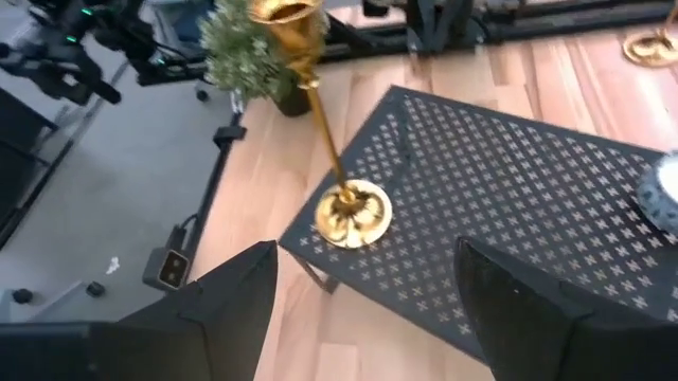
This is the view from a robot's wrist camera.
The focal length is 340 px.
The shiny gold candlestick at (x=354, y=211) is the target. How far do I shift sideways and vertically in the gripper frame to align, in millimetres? 5 millimetres to the right / 60 millimetres down
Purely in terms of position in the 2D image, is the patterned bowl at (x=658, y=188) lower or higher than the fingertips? Higher
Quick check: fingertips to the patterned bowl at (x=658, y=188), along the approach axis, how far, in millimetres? Roughly 120 millimetres
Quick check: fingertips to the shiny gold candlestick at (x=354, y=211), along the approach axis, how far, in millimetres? Roughly 170 millimetres
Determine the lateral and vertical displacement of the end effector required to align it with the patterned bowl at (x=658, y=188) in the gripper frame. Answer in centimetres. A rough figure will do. 21 centimetres to the right / 2 centimetres down
